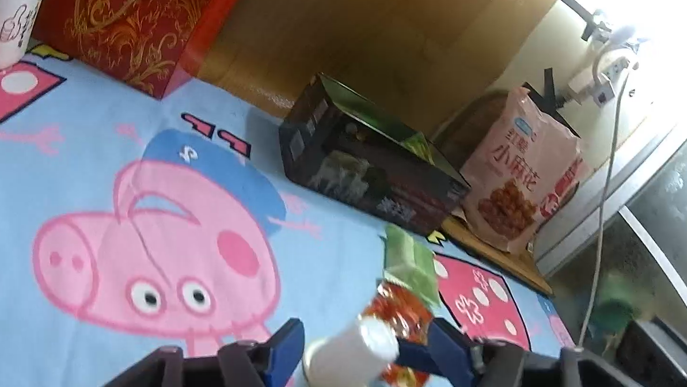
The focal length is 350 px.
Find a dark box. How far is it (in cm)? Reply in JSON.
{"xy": [362, 173], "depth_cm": 33.7}
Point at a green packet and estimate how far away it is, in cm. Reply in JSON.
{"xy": [410, 263], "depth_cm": 30.7}
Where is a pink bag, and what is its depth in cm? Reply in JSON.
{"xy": [519, 173], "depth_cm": 49.9}
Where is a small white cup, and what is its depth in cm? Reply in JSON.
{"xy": [348, 364], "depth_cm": 17.7}
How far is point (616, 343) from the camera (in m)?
0.593
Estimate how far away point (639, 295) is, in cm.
57.6
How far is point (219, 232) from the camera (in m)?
0.218
